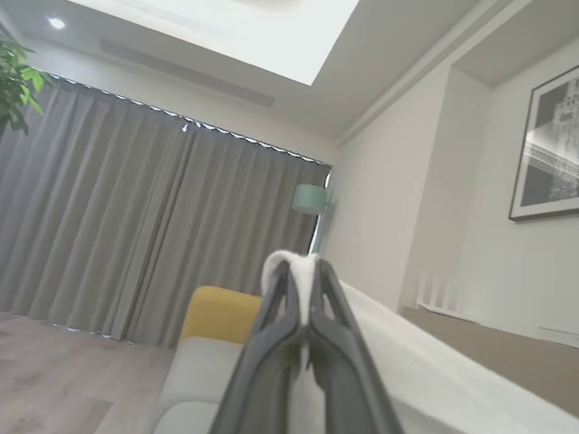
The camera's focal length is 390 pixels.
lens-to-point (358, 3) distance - 2.2 meters
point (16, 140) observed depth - 3.4 meters
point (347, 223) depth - 3.0 meters
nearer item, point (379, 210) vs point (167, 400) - point (167, 400)
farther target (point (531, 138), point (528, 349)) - point (531, 138)
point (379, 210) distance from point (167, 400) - 1.6 meters
